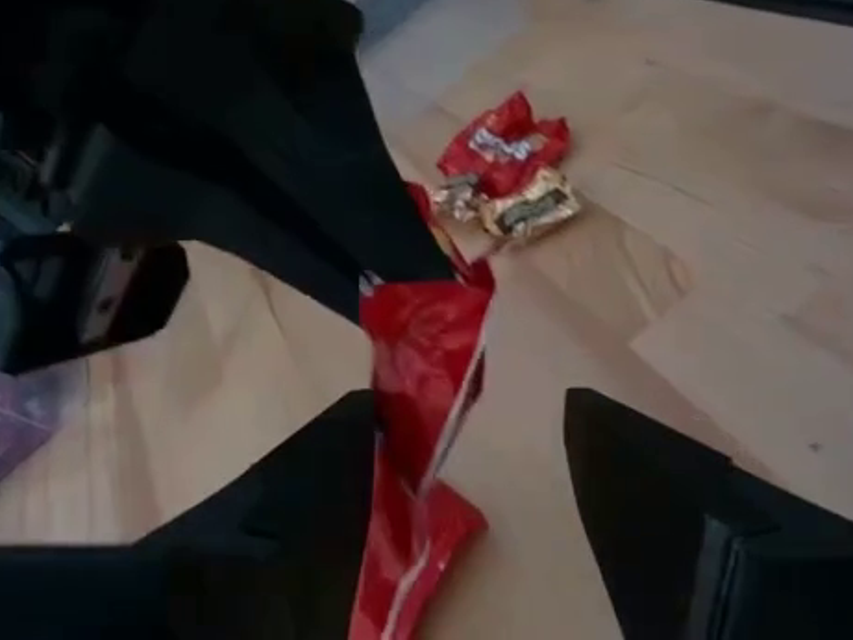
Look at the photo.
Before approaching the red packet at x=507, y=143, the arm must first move 4.9 cm right and 2.8 cm up.
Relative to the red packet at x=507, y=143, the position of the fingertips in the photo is lower.
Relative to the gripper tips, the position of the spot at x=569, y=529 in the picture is lower.
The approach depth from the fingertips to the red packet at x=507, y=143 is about 27.1 cm.
